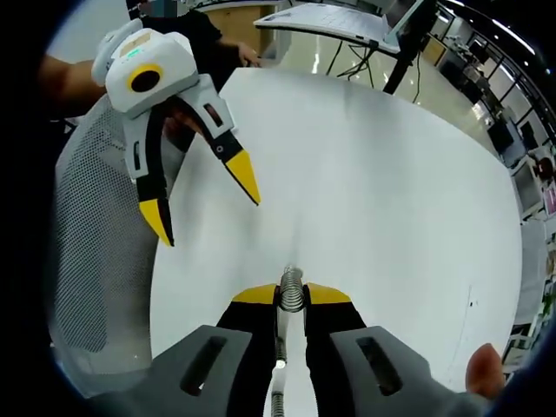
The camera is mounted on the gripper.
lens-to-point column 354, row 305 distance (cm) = 19.7
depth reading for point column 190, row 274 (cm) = 20.0
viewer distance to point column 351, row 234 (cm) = 22.8
